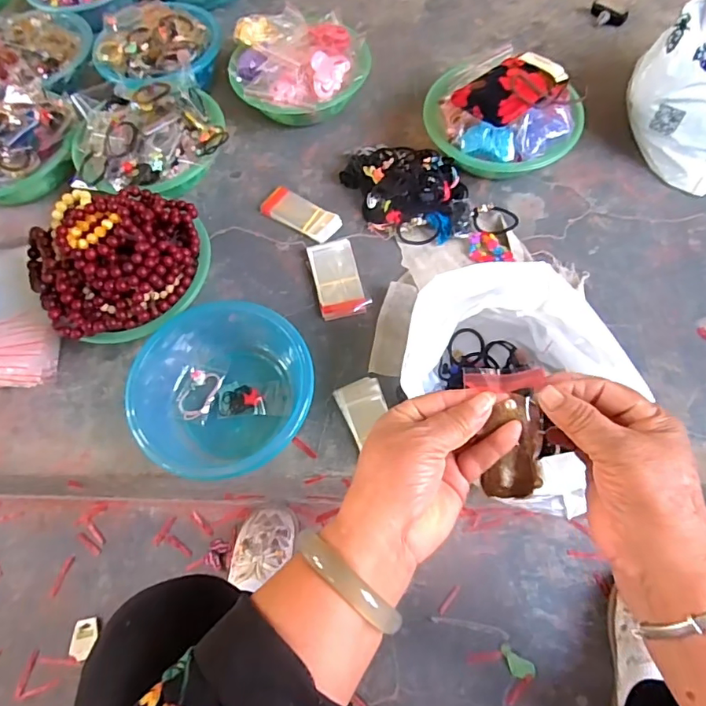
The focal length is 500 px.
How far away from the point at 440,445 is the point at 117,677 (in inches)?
9.24

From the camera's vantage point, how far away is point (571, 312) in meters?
0.552

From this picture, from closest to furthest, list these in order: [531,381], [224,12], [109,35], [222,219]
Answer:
1. [531,381]
2. [222,219]
3. [109,35]
4. [224,12]

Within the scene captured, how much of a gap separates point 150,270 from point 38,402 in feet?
0.856

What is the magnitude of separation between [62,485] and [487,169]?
2.515 ft

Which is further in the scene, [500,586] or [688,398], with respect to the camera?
[500,586]

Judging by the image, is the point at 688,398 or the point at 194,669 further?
the point at 688,398

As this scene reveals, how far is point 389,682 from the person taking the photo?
2.274 ft

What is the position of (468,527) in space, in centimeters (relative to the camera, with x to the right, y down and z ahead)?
(17.8, 26.8, 77.0)

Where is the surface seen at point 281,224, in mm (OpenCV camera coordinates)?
(-113, -204, 795)

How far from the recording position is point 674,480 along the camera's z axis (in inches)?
10.47

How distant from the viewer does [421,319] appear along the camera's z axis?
0.582m

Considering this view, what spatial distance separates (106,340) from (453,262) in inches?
19.70

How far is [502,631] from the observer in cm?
70.8

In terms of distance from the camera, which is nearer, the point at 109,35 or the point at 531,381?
the point at 531,381

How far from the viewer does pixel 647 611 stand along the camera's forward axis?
0.269m

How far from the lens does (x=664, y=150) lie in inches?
30.86

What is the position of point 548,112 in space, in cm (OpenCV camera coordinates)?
(28.7, -35.3, 73.6)

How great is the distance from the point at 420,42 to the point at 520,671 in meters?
1.080

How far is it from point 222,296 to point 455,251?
13.93 inches

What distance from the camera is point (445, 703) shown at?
2.209ft

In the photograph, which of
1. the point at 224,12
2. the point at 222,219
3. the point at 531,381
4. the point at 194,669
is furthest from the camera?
the point at 224,12

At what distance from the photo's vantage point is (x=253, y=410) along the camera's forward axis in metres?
0.663
